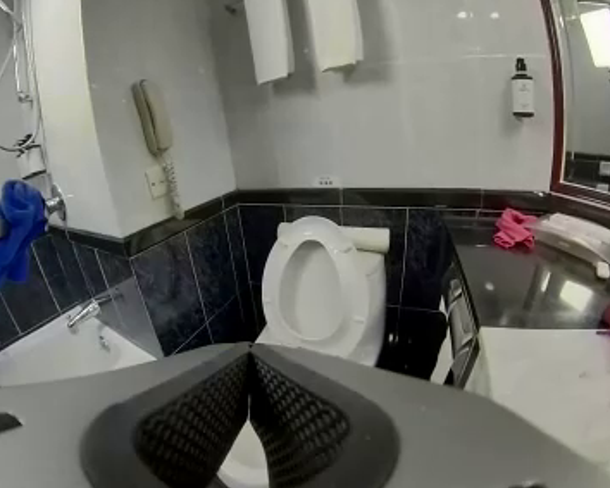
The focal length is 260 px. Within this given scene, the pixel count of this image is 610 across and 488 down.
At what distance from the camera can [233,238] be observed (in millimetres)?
1114

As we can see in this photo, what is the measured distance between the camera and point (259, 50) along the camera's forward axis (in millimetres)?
721

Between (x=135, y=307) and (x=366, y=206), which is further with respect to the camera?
(x=366, y=206)

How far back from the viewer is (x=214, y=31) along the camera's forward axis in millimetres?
802

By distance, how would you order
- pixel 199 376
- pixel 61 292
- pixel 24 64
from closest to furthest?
pixel 199 376
pixel 24 64
pixel 61 292

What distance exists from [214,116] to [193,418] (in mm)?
1052

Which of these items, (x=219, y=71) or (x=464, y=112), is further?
(x=219, y=71)

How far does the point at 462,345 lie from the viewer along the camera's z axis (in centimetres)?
48.8

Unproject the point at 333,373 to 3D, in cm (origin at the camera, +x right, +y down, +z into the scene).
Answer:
(1.1, 4.4, 8.8)

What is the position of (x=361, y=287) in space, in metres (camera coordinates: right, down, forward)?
(0.164, 0.126, 0.772)

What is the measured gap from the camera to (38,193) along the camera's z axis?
19.6 cm

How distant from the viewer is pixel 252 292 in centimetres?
131.3

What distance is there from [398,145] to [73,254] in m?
1.33

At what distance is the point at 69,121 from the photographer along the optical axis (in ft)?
1.67

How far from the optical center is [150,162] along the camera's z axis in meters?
0.66

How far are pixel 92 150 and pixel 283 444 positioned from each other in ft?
2.51

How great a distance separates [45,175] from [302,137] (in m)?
1.03

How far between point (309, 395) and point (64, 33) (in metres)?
0.96

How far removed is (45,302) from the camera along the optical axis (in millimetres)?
903

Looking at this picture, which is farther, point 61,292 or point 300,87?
point 61,292

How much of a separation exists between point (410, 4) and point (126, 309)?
1.37 metres

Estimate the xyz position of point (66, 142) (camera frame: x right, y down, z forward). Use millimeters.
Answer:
(-727, -304, 551)

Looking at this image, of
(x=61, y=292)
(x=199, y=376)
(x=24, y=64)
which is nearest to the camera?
(x=199, y=376)
